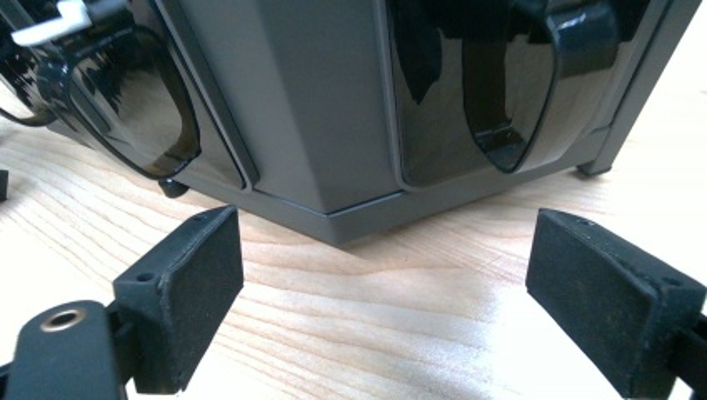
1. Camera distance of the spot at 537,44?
Somewhere near 0.087 metres.
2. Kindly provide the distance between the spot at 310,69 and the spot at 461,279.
Estimated: 0.111 metres.
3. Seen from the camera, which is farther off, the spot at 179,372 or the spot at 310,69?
The spot at 310,69 is further away.
